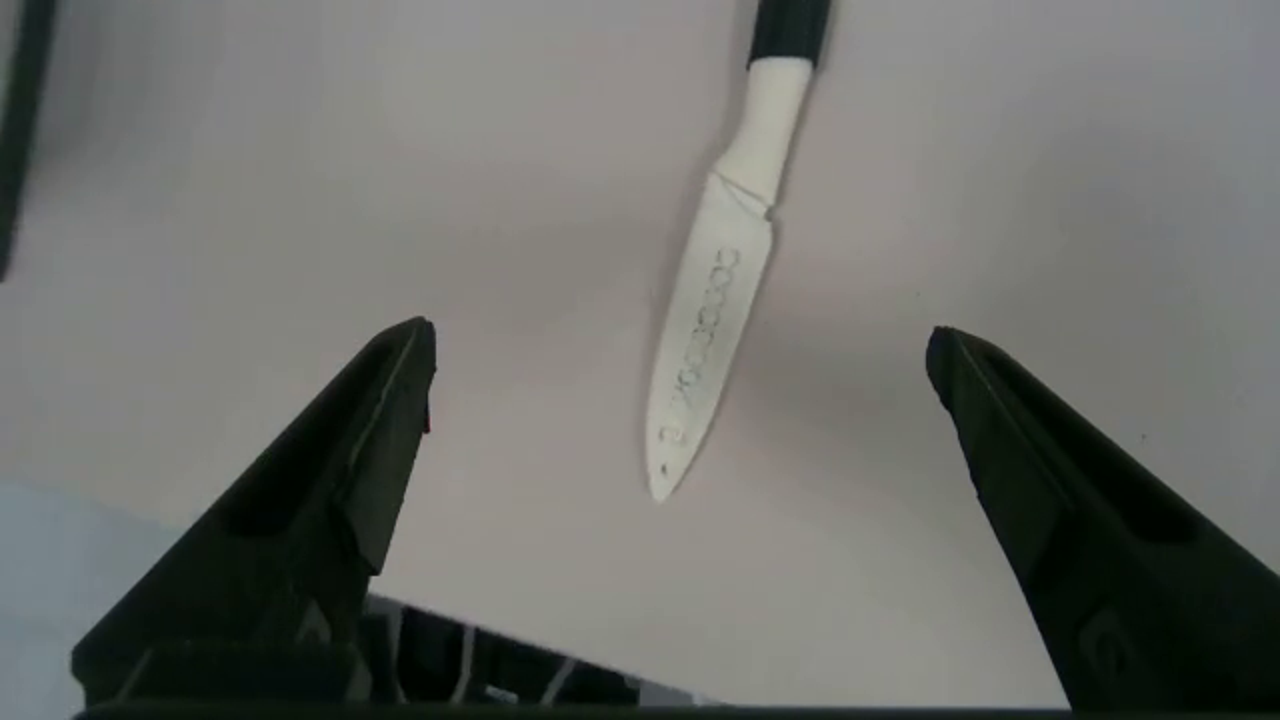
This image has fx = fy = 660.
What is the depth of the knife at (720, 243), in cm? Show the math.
Actual size: about 2.9 cm
Endpoints: (691, 235), (766, 257)
Size in the image = sqrt((766 - 691)^2 + (257 - 235)^2) = 78 px
Depth = focal length * actual size / size in the image = 660 * 2.9 / 78 = 24.5 cm
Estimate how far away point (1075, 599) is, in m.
0.086
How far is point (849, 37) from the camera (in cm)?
24.0
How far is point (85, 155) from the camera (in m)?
0.276
